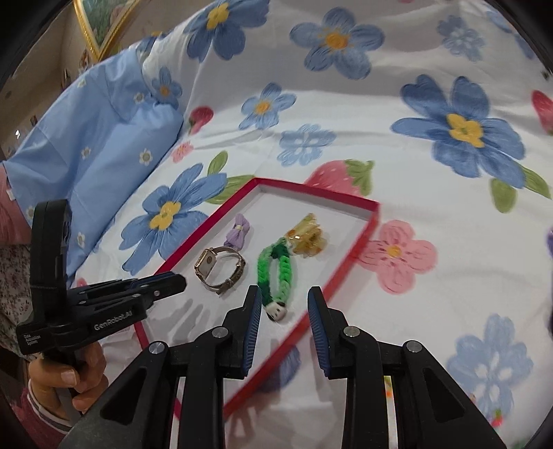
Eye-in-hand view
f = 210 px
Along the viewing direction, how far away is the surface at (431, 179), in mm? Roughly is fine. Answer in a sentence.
The estimated depth of the surface at (431, 179) from the camera is 216 mm.
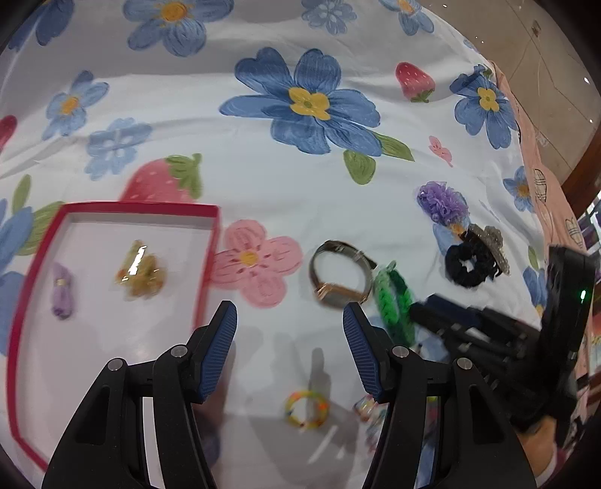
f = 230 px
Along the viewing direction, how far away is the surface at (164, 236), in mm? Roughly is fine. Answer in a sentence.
The estimated depth of the surface at (164, 236) from the camera is 195 mm.
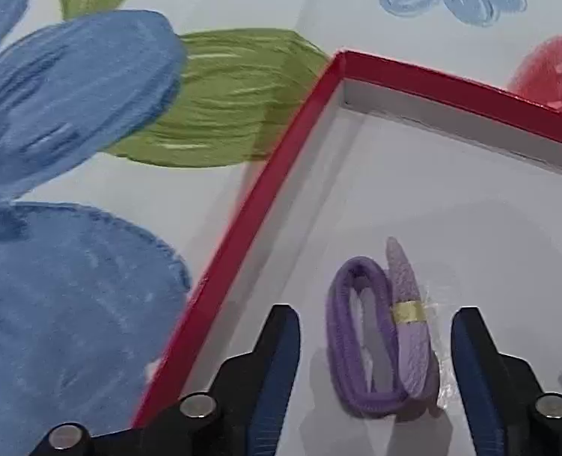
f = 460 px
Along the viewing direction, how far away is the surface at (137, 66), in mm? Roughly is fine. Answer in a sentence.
The estimated depth of the surface at (137, 66) from the camera is 180 mm.
